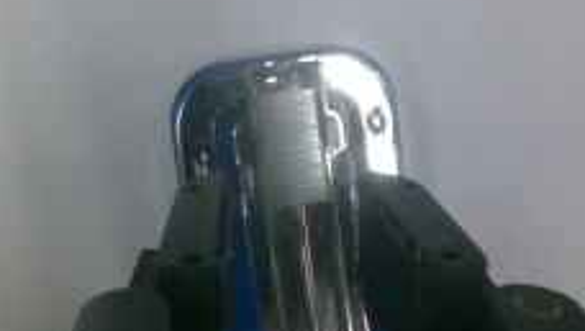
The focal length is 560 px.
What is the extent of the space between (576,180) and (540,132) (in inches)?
0.64

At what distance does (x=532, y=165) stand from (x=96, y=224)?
11.8 centimetres

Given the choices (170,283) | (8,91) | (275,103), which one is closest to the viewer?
(170,283)

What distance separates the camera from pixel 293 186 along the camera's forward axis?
11.8cm

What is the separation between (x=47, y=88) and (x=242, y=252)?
3.04 inches

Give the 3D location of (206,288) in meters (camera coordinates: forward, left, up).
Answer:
(0.074, 0.012, -0.017)

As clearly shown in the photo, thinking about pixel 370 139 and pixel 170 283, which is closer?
pixel 170 283

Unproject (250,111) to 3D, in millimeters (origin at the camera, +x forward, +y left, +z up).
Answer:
(123, 10, 12)

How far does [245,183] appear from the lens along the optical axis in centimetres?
12.0

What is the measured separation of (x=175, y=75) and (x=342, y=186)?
0.197ft

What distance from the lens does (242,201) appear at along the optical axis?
0.12m

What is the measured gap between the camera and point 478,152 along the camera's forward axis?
153mm

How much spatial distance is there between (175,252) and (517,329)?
0.04 meters

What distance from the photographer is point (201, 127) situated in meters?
0.13

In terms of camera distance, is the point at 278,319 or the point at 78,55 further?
the point at 78,55

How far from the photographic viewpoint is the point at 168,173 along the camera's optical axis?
149 mm

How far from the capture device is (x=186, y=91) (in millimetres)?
138

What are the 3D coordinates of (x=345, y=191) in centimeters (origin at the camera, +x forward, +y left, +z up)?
(11.7, -1.1, -0.5)

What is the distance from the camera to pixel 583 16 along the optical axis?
0.506 feet

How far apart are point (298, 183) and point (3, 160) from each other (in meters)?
0.09

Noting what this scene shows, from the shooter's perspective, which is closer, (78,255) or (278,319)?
(278,319)

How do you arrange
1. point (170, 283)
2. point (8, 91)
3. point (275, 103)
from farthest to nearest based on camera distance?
point (8, 91) > point (275, 103) > point (170, 283)

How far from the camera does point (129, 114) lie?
5.86 inches
